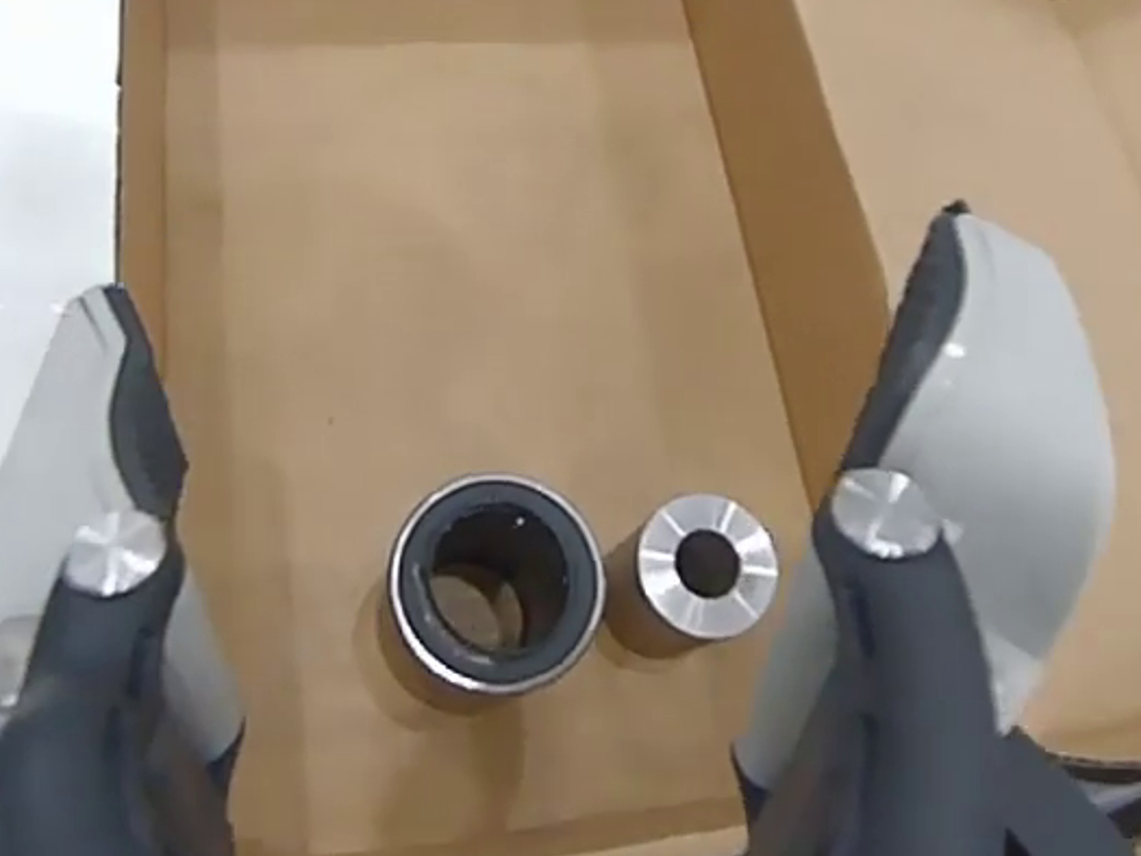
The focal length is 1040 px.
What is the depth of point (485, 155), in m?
0.377
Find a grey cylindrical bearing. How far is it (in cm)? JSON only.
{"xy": [494, 544], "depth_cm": 27.5}
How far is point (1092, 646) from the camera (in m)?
0.280
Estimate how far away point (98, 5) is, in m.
0.383
